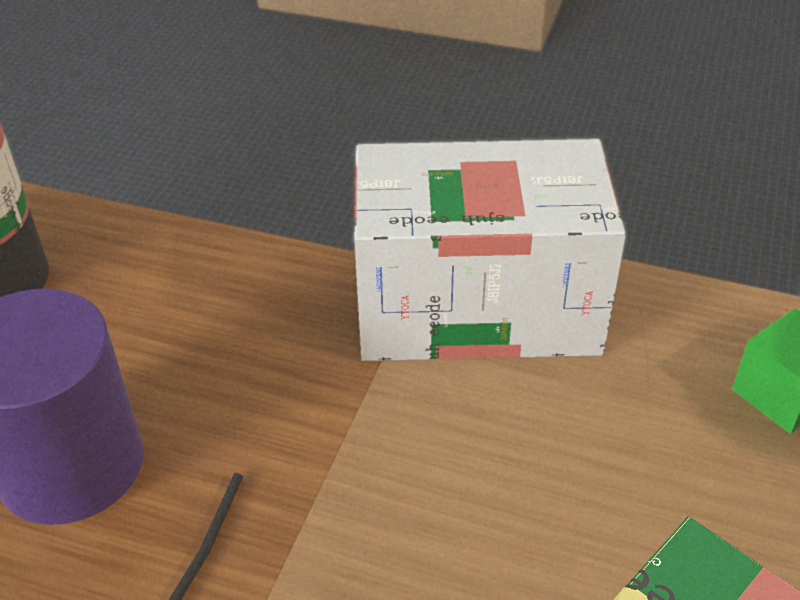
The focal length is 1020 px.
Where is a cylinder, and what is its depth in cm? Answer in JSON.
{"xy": [62, 410], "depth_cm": 37.0}
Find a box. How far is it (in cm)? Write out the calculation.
Location: (485, 249)
Edges: (355, 252), (622, 246)
Apparent size = √((622 - 355)² + (252 - 246)²) = 267 px
Physical size ≈ 11.1 cm
Depth = focal length · physical size / apparent size = 1020 · 11.1 / 267 = 42.4 cm
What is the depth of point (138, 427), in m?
0.447
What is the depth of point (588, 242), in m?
0.423
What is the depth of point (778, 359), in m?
0.427
